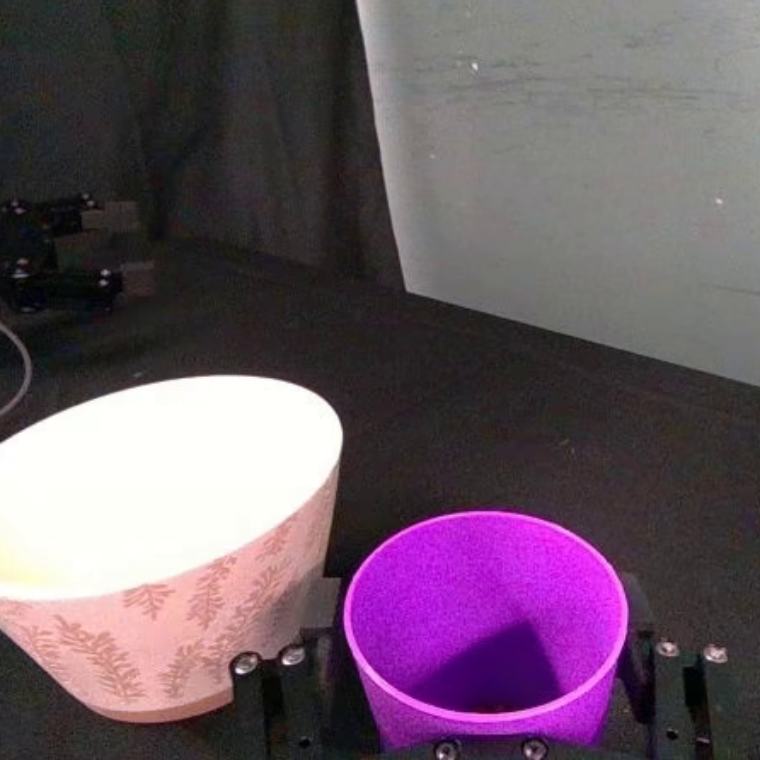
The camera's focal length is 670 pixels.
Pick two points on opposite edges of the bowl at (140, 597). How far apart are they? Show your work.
True size ≈ 12.8 cm
Opposite edges: (30, 657), (293, 385)
Apparent size = √((293 - 30)² + (657 - 385)²) = 378 px
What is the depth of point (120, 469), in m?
0.282
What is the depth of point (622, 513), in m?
0.311
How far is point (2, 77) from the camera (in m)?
0.736
